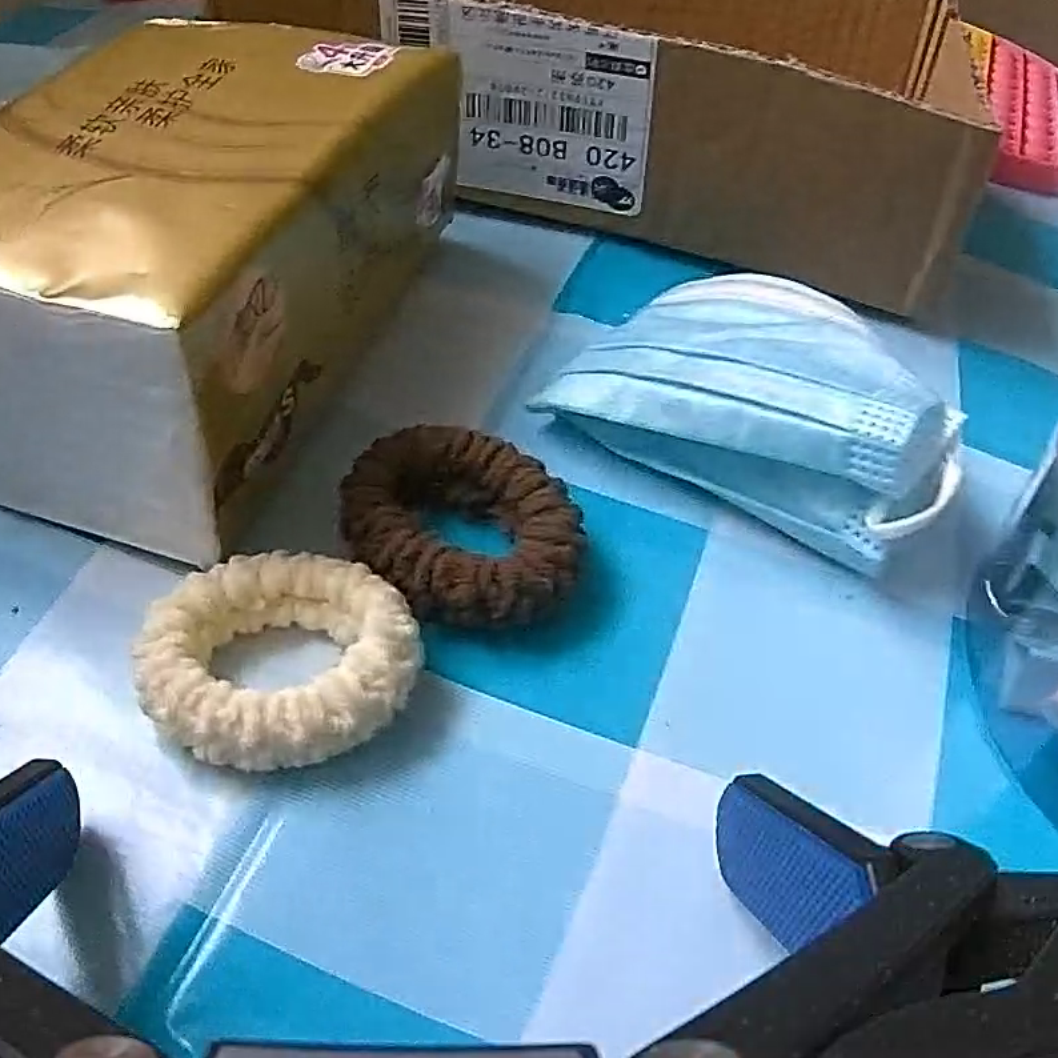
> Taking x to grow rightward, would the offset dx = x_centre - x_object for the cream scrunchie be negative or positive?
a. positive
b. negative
a
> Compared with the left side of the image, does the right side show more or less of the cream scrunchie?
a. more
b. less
b
